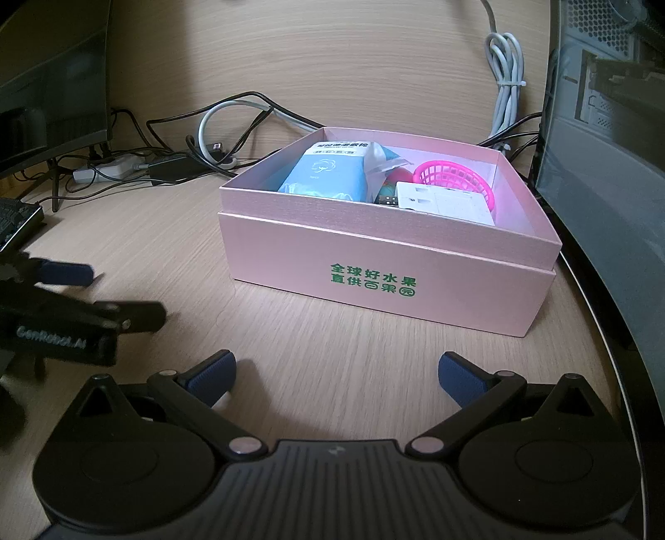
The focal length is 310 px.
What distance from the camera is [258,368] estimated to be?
153mm

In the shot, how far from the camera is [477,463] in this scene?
48mm

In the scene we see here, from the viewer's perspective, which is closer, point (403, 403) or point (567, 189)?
point (403, 403)

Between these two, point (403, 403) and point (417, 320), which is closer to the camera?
point (403, 403)

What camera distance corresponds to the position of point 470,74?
0.968ft

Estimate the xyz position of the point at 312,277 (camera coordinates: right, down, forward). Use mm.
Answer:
(-17, -5, 189)

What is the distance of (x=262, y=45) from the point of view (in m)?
0.321

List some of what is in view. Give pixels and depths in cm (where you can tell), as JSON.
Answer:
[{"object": "bundled grey cable", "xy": [505, 83]}, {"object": "pink box", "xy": [387, 287], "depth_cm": 17.8}, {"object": "desk", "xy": [291, 345], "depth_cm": 16.6}, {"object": "computer case", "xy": [603, 146]}]

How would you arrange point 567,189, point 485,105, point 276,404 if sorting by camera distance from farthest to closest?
point 485,105 → point 567,189 → point 276,404

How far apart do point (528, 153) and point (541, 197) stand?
0.092 m

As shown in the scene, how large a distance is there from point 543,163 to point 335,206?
257mm

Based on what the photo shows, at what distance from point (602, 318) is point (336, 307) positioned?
0.175 meters

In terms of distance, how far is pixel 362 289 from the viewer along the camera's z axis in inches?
7.26

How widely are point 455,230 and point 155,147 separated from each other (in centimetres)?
52.4

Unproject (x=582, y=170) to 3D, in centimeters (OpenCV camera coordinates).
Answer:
(21.5, -10.3, 19.9)

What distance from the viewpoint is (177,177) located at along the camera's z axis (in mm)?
377

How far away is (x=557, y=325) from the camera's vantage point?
6.94 inches

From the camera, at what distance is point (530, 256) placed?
0.140 meters
